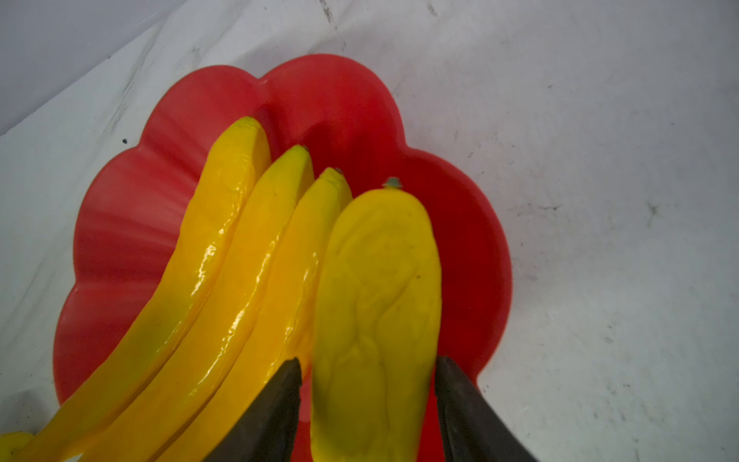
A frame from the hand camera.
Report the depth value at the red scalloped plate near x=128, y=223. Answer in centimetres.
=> The camera is 16.6 cm from the red scalloped plate near x=128, y=223.
